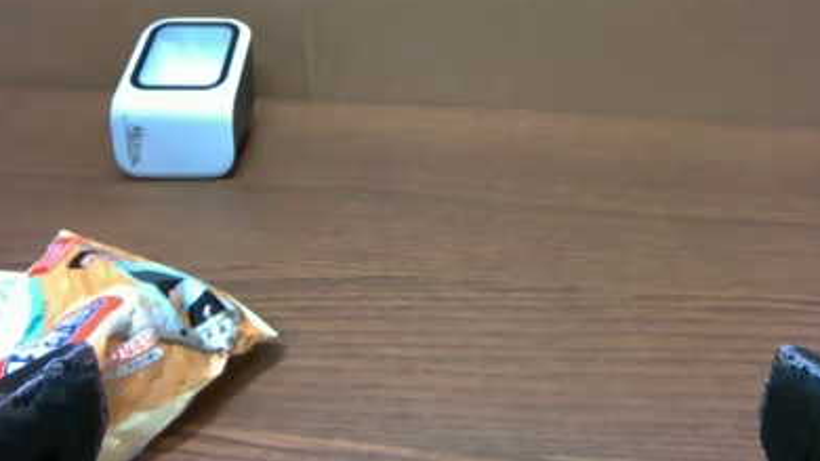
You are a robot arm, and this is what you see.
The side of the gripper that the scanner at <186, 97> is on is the left.
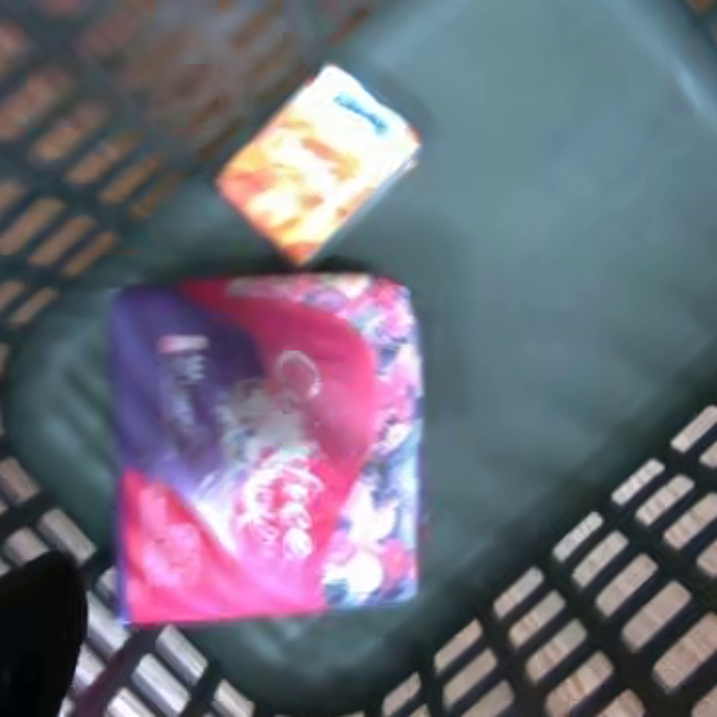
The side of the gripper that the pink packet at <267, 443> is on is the left.
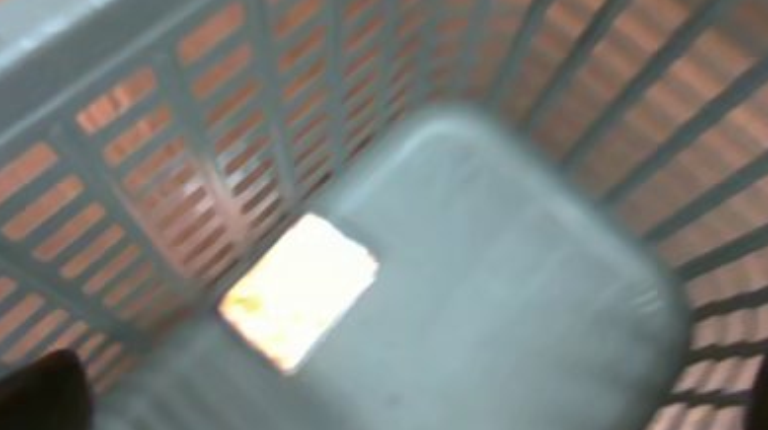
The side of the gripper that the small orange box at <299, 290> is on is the left.
